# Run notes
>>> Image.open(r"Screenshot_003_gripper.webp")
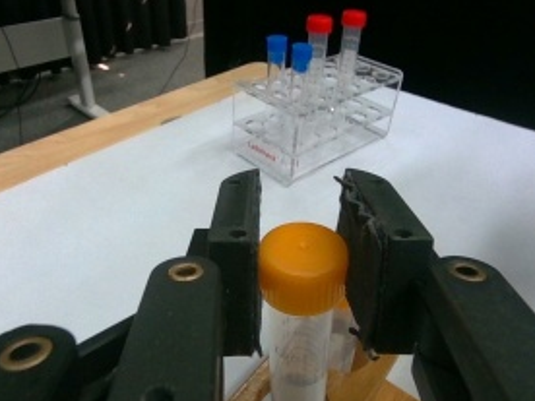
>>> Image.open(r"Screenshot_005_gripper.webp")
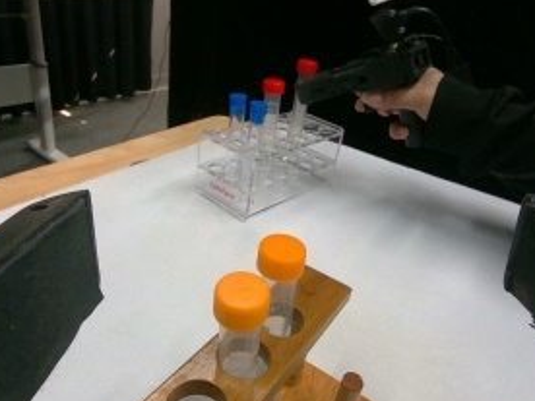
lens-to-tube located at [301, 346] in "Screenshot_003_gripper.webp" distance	9.6 cm
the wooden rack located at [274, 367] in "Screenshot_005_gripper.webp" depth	17.7 cm
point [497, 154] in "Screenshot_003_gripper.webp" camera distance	44.4 cm
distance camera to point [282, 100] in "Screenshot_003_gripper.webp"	34.6 cm
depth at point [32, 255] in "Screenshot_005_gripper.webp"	6.5 cm
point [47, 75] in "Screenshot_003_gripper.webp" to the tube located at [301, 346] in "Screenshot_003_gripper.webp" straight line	236.4 cm
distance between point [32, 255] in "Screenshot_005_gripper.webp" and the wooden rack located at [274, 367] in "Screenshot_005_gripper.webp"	13.3 cm
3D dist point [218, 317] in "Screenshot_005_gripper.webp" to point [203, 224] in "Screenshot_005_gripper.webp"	26.4 cm
